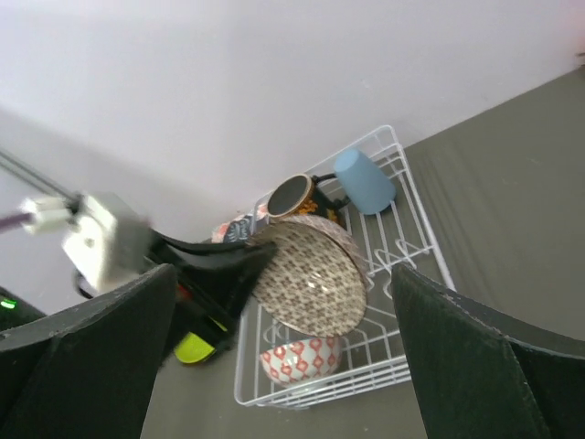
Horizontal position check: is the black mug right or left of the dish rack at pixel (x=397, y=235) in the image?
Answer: left
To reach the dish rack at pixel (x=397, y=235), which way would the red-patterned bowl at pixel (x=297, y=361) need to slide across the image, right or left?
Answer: right
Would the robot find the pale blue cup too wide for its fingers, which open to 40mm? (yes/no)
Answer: yes
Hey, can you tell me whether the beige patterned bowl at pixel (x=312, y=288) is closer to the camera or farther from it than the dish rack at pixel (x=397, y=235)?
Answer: closer
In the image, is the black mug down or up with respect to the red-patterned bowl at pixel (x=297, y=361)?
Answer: up
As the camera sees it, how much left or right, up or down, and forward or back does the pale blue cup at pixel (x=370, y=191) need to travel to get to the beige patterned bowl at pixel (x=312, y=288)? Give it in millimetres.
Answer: 113 to the left / 114 down / 267 back
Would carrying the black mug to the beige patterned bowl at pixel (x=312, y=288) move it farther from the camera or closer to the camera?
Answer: closer
